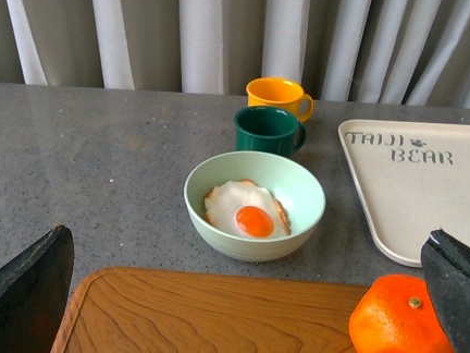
Q1. The gripper should point straight at the orange located at (x=402, y=336). How far must it move in each in-plane direction? Measure in m. Return JSON. Use signs: + is right and up.
A1. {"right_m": 0.115, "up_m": -0.166}

Q2. What distance along the pointing axis separates the jaws from the orange located at (x=402, y=336)? Measure in m. Return JSON.
A2. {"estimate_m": 0.098}

